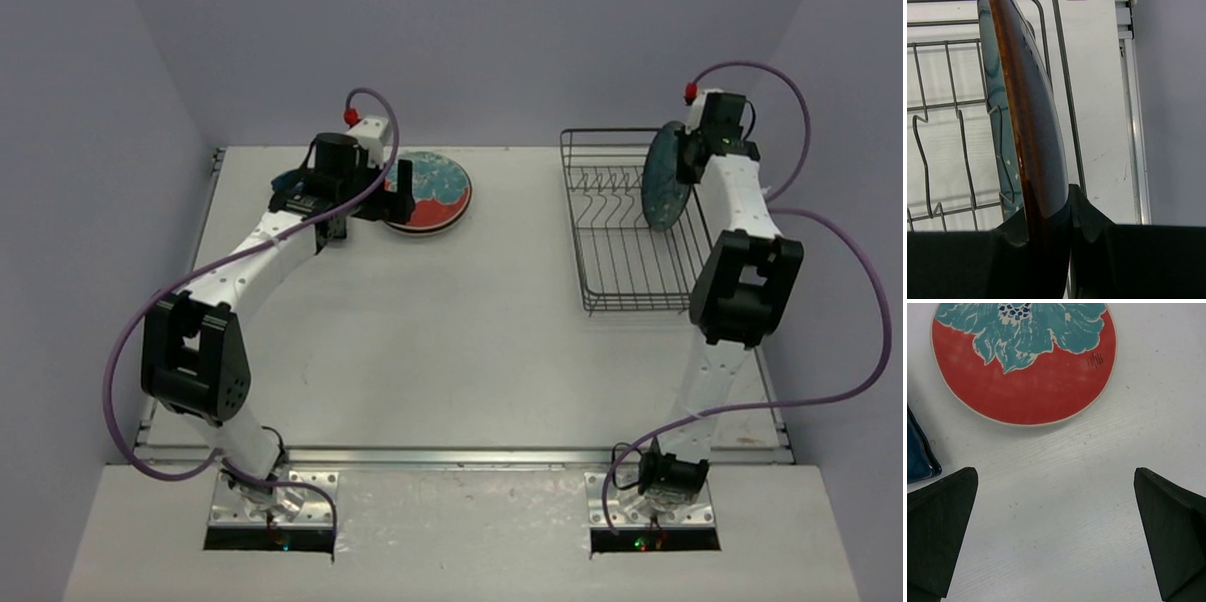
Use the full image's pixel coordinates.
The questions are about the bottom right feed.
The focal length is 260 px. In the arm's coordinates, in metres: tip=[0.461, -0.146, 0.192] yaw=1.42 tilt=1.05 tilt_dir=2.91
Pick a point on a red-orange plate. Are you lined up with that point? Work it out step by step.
Red-orange plate: pixel (1023, 354)
Where the gripper would land if it went straight down: (1041, 480)
Gap right in the image ≈ -0.025 m
Gap up in the image ≈ 0.149 m
Image right, in the arm's axes = (cos(yaw), sin(yaw)) = (cos(1.42), sin(1.42)) = (0.150, 0.989)
Image up, in the arm's axes = (-sin(yaw), cos(yaw)) = (-0.989, 0.150)
Move = gap right × image right + gap up × image up = -0.025 × (0.150, 0.989) + 0.149 × (-0.989, 0.150) = (-0.151, -0.002) m
Goal = tip + move = (0.461, -0.146) + (-0.151, -0.002) = (0.310, -0.148) m
Distance to move = √((-0.151)² + (-0.002)²) = 0.151 m
Lined up (within 0.02 m)? 0.151 ≥ 0.02, so no
